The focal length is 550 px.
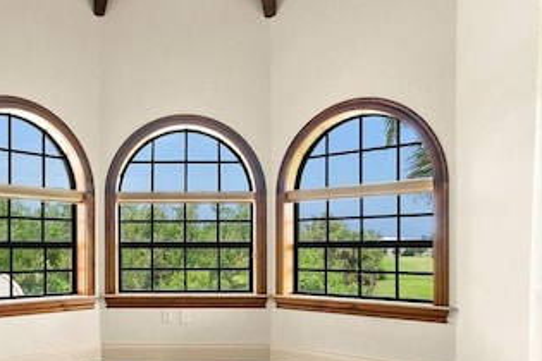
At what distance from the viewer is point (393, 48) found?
192 inches

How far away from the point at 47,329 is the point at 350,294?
8.98 feet

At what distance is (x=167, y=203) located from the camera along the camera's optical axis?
5.32m

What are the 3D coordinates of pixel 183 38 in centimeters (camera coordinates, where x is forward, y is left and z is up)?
(533, 86, 132)

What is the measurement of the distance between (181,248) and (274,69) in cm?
192

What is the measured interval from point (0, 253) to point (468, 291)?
3809 millimetres

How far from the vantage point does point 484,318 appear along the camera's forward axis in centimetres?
407

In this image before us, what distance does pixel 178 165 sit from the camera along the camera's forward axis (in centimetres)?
537

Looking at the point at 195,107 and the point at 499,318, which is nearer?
the point at 499,318

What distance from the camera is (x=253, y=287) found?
207 inches

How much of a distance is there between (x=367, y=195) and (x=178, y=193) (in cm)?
175

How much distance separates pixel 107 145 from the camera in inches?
201

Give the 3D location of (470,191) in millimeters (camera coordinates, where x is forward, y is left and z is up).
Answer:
(4356, -1441, -110)

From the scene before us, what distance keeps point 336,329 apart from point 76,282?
2.45 metres

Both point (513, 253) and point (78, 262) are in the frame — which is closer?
point (513, 253)

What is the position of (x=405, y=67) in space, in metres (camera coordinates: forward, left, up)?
(4.81, -1.04, 0.88)

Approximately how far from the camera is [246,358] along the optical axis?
200 inches

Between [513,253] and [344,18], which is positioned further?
[344,18]

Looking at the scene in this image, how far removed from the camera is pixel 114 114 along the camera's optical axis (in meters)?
5.14

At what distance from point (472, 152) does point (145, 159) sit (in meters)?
2.84

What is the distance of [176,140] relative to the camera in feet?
17.8
